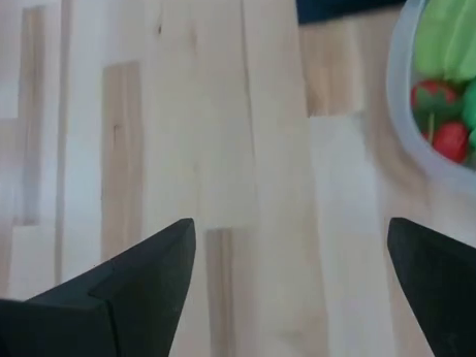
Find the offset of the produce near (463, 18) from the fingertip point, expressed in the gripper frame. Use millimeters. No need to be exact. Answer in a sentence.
Go 114 millimeters right, 73 millimeters up and 131 millimeters forward.
